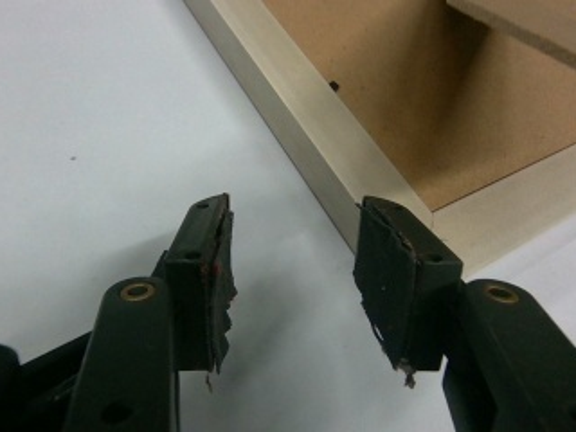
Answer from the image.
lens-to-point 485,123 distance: 169 mm
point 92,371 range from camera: 51 mm
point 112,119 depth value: 151 mm
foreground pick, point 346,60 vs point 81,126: point 81,126
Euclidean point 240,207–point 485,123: 109 mm
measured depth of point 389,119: 160 mm
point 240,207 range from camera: 143 mm
